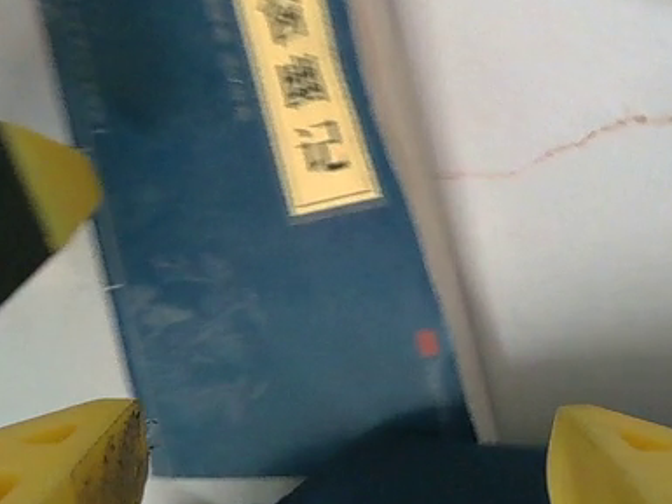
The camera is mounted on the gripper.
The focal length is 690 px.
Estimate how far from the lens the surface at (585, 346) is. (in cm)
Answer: 17.5 cm from the camera.
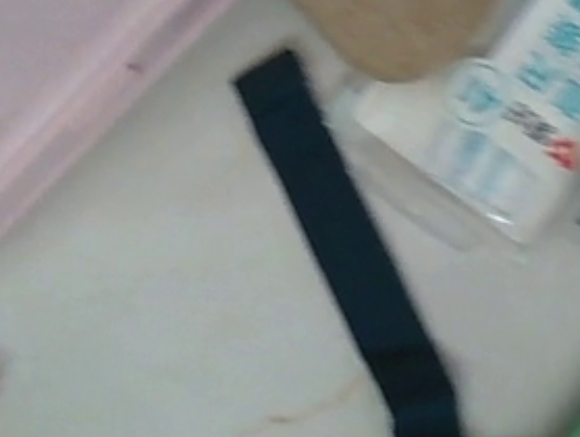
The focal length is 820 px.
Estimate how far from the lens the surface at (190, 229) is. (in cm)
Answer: 29.4 cm from the camera.
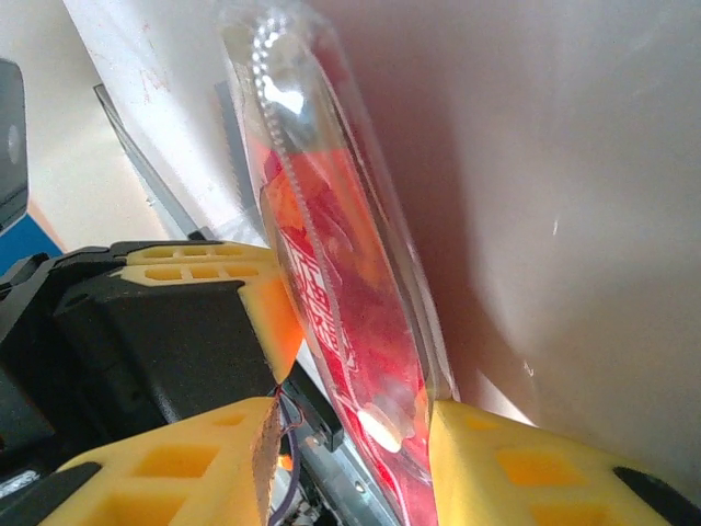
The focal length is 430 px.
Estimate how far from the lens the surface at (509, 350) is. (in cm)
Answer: 8.1 cm from the camera.
